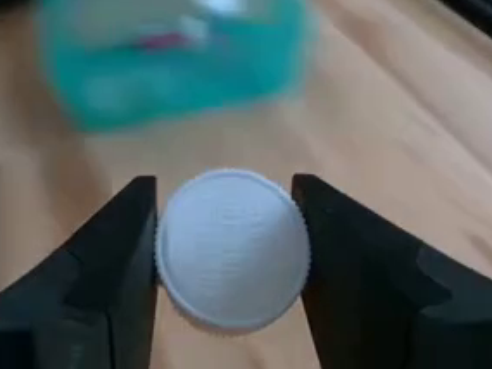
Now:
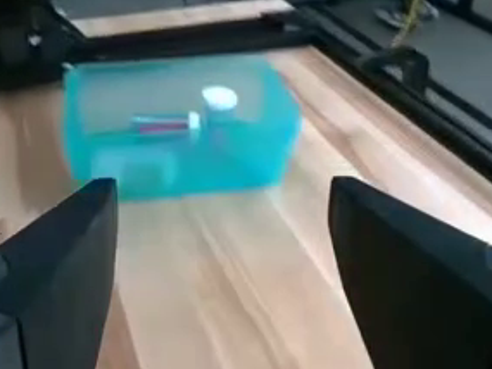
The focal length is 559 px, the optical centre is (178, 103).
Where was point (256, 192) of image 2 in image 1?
[267, 99]
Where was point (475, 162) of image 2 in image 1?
out of view
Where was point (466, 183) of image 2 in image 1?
out of view
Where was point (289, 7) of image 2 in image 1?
out of view
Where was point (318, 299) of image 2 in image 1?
hidden
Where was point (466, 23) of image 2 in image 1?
out of view
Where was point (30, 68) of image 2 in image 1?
out of view
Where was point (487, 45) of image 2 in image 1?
out of view
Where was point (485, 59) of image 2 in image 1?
out of view
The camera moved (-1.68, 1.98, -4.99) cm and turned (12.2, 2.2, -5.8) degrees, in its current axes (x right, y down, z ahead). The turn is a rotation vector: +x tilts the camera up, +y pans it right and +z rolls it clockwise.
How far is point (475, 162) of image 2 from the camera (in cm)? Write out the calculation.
Same point in image 1: out of view, so can't triangulate
Estimated depth ≈ 46.6 cm
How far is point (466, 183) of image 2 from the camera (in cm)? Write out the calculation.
Same point in image 1: out of view, so can't triangulate
Estimated depth ≈ 45.0 cm
